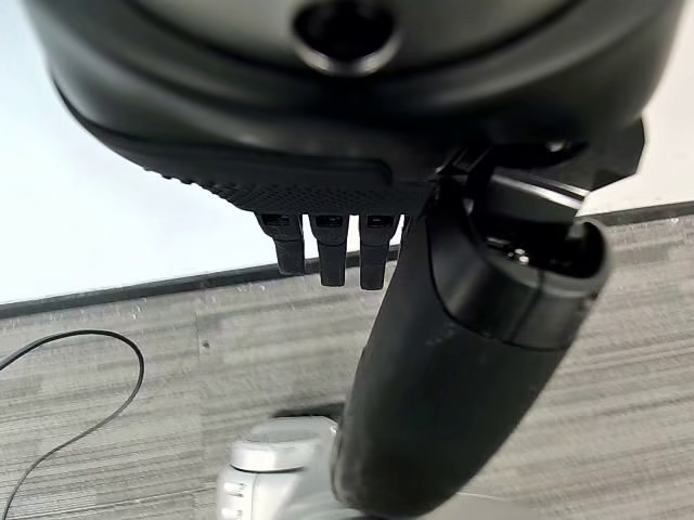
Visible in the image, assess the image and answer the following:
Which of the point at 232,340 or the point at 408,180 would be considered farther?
the point at 232,340

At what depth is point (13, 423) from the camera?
57.8 centimetres

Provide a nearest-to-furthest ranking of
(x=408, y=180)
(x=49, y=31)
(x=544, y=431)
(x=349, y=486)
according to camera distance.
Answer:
(x=49, y=31), (x=408, y=180), (x=349, y=486), (x=544, y=431)

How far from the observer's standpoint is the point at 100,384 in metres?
0.588

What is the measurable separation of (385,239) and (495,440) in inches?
3.63

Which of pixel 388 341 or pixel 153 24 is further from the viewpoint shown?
pixel 388 341

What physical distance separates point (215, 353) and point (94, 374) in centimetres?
21.5

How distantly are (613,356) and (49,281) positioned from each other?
1038 mm

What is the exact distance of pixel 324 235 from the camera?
0.151 metres

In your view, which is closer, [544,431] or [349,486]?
[349,486]

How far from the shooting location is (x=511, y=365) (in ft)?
0.210

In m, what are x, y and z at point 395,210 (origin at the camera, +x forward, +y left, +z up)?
(0.077, -0.008, 0.015)

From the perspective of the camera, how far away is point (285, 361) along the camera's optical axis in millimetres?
591

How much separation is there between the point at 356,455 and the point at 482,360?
5.3cm

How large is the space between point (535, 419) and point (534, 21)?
0.662 m

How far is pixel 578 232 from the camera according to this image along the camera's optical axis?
60 mm

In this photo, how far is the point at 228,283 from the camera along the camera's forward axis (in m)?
0.629

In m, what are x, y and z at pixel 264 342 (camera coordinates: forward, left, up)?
(0.601, 0.180, -0.129)

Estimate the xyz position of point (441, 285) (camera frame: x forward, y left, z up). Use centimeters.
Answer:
(6.2, -1.5, -0.2)

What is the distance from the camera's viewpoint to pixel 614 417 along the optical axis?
0.572 metres

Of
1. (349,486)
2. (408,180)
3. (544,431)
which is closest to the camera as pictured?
(408,180)

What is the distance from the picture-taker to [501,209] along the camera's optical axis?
0.191 feet
